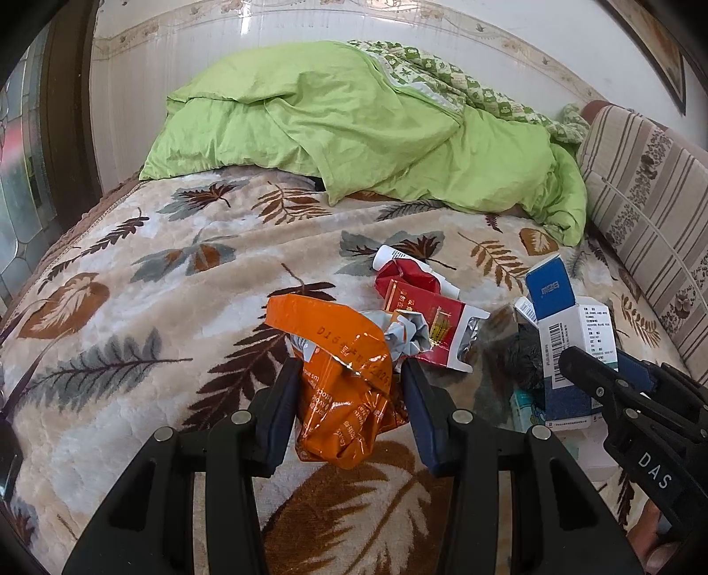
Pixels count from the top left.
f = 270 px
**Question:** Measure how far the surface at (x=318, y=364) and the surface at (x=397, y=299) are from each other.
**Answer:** 12.6 centimeters

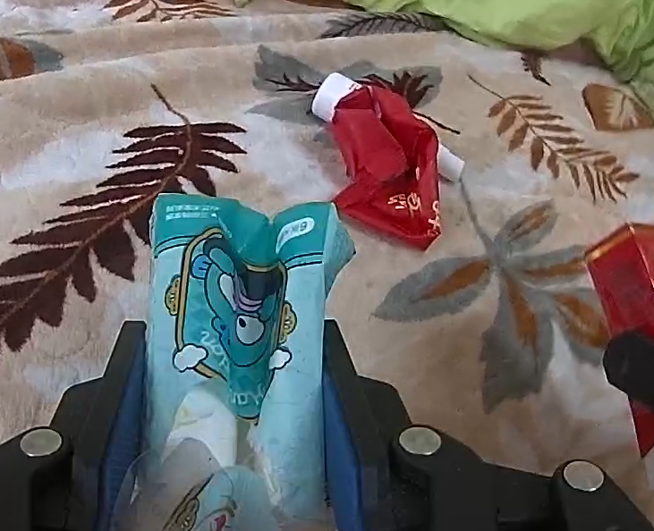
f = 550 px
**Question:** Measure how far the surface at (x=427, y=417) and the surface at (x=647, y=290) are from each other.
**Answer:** 9.6 centimeters

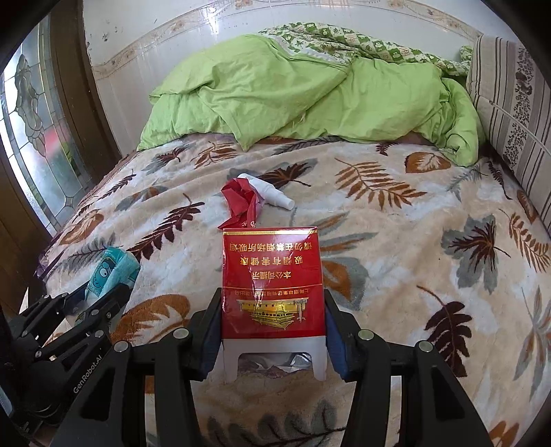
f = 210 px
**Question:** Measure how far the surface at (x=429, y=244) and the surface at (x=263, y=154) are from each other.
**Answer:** 35.4 centimeters

